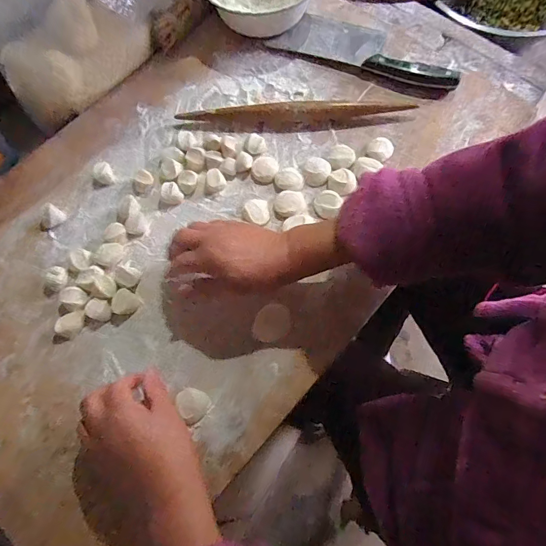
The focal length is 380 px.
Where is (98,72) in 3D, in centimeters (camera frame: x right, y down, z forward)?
(-23.5, -27.0, 51.1)

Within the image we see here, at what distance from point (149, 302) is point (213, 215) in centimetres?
13.3

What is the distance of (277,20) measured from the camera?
0.544 metres

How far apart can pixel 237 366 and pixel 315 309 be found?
0.108 metres

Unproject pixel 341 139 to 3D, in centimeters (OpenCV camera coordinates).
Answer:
(9.1, -17.8, 50.6)

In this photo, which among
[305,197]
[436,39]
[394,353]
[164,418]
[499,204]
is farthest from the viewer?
[394,353]

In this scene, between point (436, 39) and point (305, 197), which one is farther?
point (436, 39)

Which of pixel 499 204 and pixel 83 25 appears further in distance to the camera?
pixel 83 25

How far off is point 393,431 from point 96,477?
1.007 feet

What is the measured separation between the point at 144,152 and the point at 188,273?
218 mm

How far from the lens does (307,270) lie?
37.1 cm

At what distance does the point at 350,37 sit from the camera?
555 mm

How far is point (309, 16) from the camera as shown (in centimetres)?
57.2

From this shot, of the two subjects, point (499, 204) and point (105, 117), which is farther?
point (105, 117)

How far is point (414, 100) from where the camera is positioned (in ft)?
1.707

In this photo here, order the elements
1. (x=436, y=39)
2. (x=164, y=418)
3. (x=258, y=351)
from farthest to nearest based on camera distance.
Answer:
(x=436, y=39)
(x=258, y=351)
(x=164, y=418)

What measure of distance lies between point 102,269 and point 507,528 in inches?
17.05

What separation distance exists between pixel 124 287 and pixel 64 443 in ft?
0.568

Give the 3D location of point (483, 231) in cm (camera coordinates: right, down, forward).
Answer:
(16.7, -3.3, 30.1)

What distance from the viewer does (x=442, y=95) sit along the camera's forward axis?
0.523 meters

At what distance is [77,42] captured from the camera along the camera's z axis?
0.500 metres

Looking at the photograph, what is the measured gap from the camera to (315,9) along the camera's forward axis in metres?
0.582

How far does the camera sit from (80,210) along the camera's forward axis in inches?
19.03
